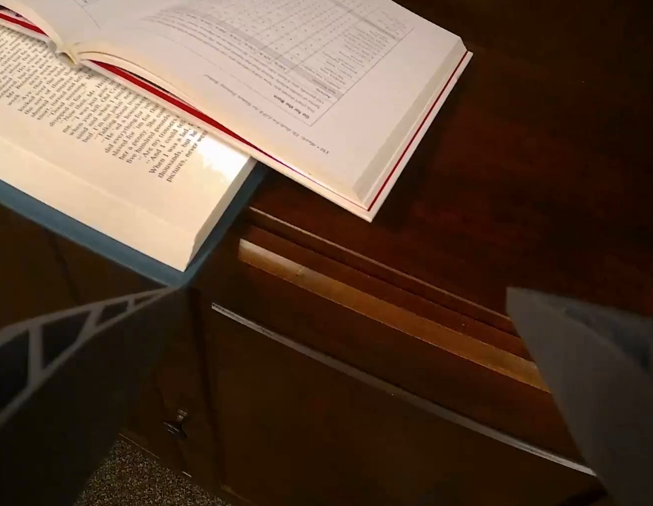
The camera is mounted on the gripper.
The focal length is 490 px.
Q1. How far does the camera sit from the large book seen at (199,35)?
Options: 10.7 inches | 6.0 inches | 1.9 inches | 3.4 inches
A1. 10.7 inches

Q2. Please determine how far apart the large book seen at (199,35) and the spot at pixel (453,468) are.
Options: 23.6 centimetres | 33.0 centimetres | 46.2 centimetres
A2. 33.0 centimetres

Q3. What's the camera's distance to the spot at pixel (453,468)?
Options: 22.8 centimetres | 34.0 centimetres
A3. 34.0 centimetres

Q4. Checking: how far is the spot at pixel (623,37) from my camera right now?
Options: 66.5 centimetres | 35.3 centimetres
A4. 35.3 centimetres

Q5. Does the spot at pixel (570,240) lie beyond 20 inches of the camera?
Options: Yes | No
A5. No

